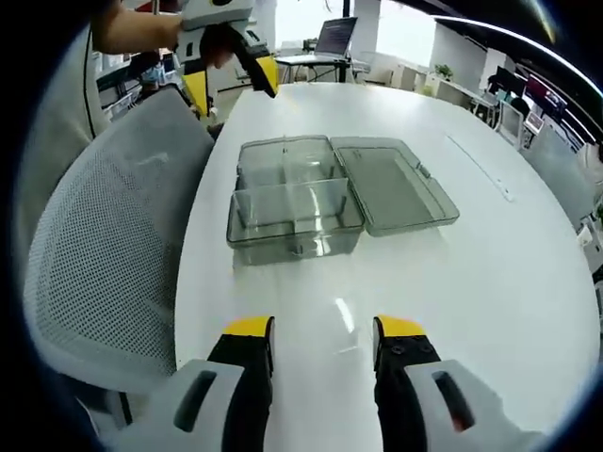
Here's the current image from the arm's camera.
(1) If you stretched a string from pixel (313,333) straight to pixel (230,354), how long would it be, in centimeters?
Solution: 9.7 cm
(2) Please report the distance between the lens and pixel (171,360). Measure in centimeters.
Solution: 12.5 cm
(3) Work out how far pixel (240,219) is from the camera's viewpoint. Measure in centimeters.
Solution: 19.3 cm
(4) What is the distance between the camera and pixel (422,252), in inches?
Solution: 7.8 in
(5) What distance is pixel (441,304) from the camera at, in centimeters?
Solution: 16.2 cm
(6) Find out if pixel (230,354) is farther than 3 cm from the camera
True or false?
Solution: true
